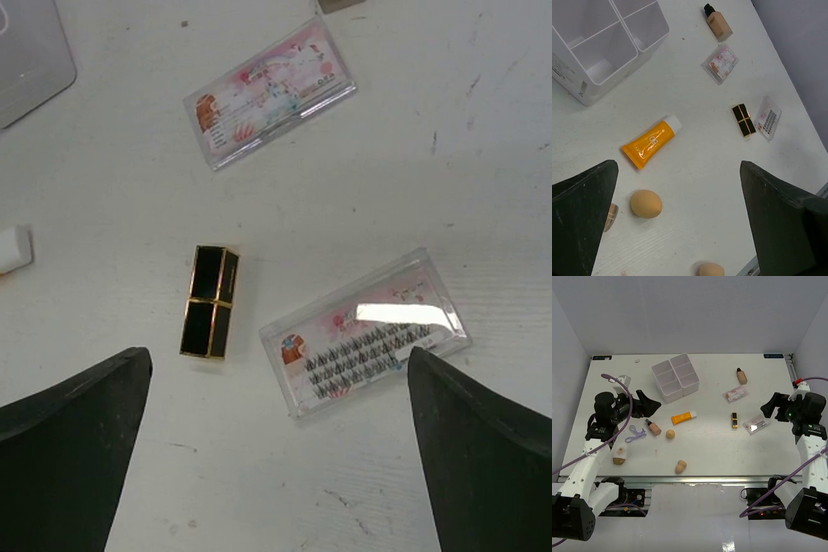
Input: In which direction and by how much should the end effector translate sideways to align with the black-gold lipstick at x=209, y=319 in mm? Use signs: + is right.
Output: -52
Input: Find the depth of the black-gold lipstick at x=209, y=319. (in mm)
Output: 317
